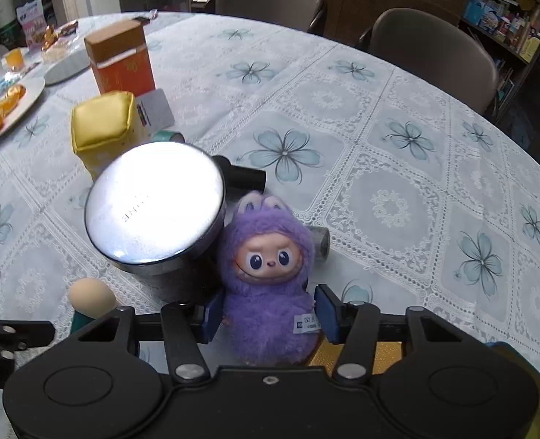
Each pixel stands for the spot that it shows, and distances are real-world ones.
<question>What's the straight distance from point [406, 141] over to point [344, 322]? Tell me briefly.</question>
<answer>10 inches or so.</answer>
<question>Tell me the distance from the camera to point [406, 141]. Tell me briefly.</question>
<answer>Around 10 inches.</answer>
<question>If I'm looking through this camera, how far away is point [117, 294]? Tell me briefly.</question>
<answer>The camera is 5 inches from point [117, 294].</answer>
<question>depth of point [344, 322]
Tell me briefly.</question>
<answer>4 inches, roughly.</answer>
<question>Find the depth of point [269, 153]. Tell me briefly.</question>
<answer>Roughly 8 inches from the viewpoint.</answer>
